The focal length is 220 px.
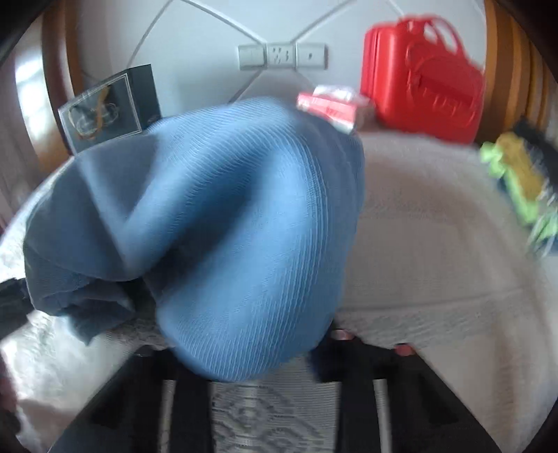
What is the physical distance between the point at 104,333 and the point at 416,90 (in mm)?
545

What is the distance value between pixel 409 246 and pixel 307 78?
607 millimetres

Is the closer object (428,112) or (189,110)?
(428,112)

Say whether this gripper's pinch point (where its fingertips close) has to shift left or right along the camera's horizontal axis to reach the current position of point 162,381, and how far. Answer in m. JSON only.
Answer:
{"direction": "left", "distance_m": 0.048}

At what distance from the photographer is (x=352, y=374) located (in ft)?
0.206

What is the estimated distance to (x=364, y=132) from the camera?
32.5 centimetres

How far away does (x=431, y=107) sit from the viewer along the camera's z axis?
0.278m

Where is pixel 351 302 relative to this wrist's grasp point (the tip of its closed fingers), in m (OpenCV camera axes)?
(0.050, 0.007, 0.005)

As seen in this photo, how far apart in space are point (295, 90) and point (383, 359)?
69.6 cm

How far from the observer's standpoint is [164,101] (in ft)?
1.837

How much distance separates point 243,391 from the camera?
0.323ft

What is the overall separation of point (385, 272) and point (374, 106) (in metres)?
0.348

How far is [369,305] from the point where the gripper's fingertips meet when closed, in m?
0.064

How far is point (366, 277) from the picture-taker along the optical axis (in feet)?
0.478

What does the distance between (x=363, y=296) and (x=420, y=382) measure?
0.283 feet

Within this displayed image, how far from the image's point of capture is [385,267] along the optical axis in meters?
0.150

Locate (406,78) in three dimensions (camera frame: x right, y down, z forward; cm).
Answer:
(23.5, -28.5, 25.1)

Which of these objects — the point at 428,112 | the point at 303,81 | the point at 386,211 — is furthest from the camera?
the point at 303,81

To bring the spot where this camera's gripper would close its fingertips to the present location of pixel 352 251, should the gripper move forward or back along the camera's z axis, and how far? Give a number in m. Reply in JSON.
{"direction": "forward", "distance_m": 0.033}

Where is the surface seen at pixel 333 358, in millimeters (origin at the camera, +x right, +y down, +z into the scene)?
(26, 53, 81)

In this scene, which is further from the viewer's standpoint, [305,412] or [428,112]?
[428,112]

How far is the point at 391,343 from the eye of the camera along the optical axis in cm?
11.1

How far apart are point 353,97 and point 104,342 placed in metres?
0.472

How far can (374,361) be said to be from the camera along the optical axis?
0.232ft

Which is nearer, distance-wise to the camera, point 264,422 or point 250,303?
point 250,303

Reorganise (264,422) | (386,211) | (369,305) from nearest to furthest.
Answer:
1. (264,422)
2. (369,305)
3. (386,211)

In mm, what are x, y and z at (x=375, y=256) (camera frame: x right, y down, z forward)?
(80, 15, 158)
